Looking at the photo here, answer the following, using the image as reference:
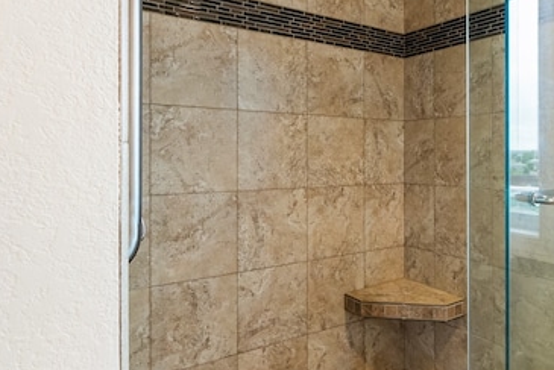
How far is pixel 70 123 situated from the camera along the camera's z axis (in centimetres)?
49

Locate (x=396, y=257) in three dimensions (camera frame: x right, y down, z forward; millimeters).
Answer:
(704, 416, 2521)

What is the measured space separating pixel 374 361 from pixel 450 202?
977 millimetres

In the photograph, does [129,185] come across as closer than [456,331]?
Yes

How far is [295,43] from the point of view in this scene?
2.17 meters

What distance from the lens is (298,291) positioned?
2222 mm

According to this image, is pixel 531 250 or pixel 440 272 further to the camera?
pixel 440 272

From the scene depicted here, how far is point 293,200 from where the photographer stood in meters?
2.20

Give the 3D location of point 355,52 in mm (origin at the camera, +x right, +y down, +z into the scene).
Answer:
(437, -723, 2345)

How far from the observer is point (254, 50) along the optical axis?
207cm

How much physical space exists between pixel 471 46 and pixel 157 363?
1.67 meters

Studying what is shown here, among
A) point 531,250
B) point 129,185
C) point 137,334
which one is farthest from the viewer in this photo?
point 137,334

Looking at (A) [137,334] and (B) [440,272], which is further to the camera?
(B) [440,272]

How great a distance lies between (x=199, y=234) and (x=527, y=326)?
1313 mm

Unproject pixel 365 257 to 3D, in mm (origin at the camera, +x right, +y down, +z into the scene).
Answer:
(495, 394, 2415)

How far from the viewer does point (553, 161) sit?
1183mm

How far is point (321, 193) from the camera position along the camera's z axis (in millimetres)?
2271

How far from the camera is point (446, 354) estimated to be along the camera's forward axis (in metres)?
2.28

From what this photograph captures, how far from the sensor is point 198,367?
1.98 metres

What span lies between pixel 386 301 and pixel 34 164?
1.97 m

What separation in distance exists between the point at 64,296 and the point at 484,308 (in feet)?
3.59

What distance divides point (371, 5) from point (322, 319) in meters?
1.72

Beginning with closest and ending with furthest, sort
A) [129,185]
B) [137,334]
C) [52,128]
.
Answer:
1. [52,128]
2. [129,185]
3. [137,334]
